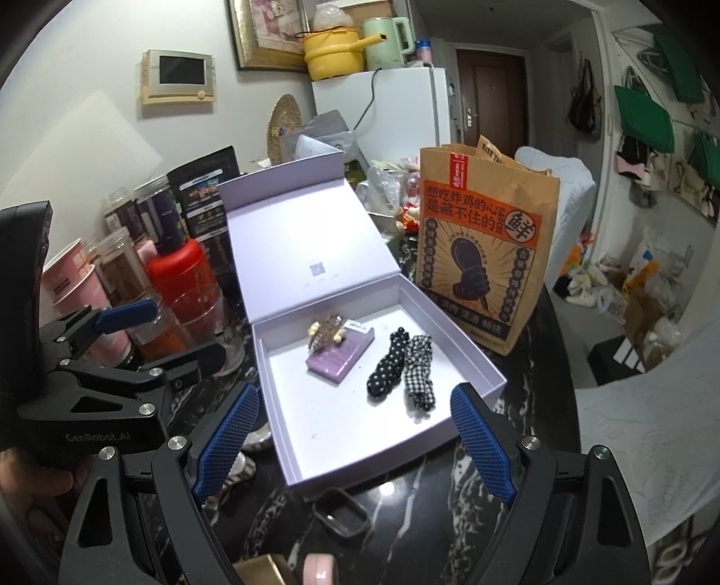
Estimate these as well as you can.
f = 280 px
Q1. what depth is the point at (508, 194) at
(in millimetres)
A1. 219 mm

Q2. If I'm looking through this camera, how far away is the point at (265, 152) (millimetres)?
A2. 792 mm

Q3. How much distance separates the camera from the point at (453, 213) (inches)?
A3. 11.1 in

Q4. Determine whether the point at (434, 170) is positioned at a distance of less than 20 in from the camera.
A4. yes

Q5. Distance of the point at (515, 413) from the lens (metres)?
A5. 0.259 m

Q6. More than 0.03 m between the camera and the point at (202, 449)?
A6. yes

